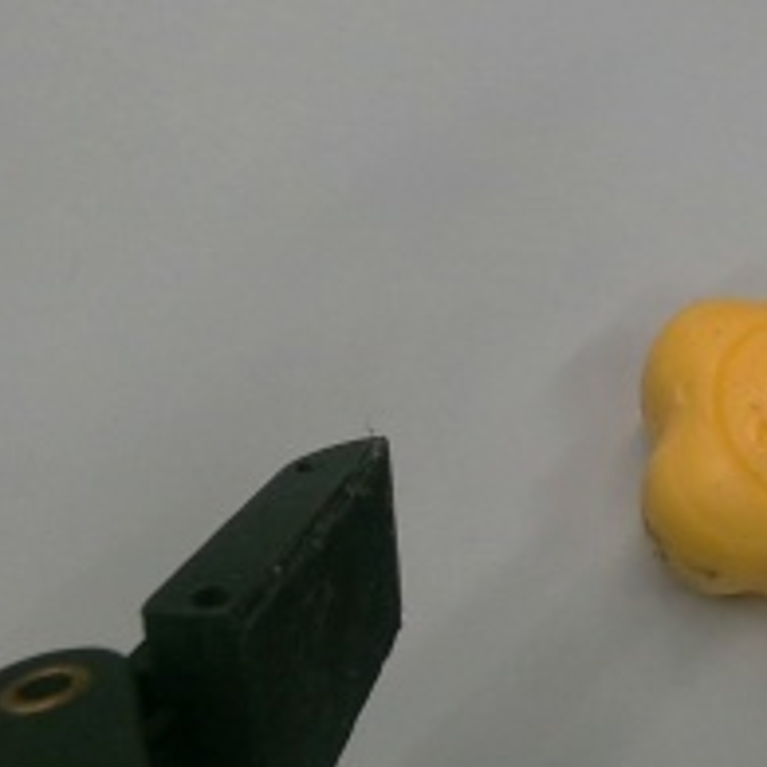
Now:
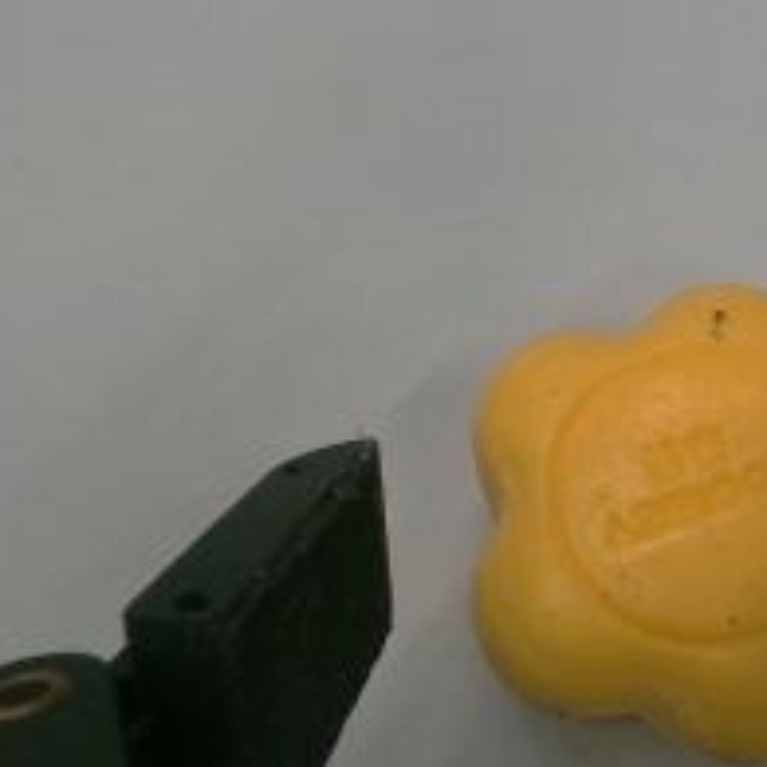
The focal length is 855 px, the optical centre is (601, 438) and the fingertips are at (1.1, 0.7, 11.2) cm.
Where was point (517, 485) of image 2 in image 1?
[688, 399]
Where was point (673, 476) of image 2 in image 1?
out of view
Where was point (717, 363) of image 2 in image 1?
out of view
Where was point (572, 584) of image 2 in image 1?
[733, 466]
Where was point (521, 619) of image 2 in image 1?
[694, 490]
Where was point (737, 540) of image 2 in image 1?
out of view
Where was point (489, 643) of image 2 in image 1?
[660, 513]
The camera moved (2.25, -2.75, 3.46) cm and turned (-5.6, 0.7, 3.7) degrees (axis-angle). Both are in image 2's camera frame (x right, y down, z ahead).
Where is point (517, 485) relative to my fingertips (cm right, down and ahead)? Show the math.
Same point in image 1: (688, 399)
Lens distortion: small
Without the rotation = (688, 399) rotated by (5.6, -0.7, -3.7) degrees = (673, 309)
Disparity in y = 309 - 485 = -176 px
Pixels from centre = 309 - 438 = -129 px
Depth = (focal length * move down - pixels from centre * move ahead) / disparity = (855 * (-2.75) - (-129) * 3.46) / (-176) = (-2351.25 - (-446.34)) / (-176) = -1904.91 / (-176) = 10.8 cm
Right of the camera = (x - centre x) * depth / focal length = (517 - 601) * 10.8 / 855 = -1.1 cm
Down from the camera = (y - centre y) * depth / focal length = (485 - 438) * 10.8 / 855 = 0.6 cm
Offset = (right, down, depth) - fingertips = (-1.1, 0.6, 10.8) - (1.1, 0.7, 11.2) = (-2.2, -0.1, -0.4) cm
Between the fingers? maybe
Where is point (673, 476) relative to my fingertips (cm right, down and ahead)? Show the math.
Same point in image 1: out of view, so can't triangulate
Depth: about 10.5 cm
Right of the camera = (x - centre x) * depth / focal length = (673 - 601) * 10.5 / 855 = 0.9 cm
Down from the camera = (y - centre y) * depth / focal length = (476 - 438) * 10.5 / 855 = 0.5 cm
Offset = (right, down, depth) - fingertips = (0.9, 0.5, 10.5) - (1.1, 0.7, 11.2) = (-0.2, -0.2, -0.7) cm
Between the fingers? yes
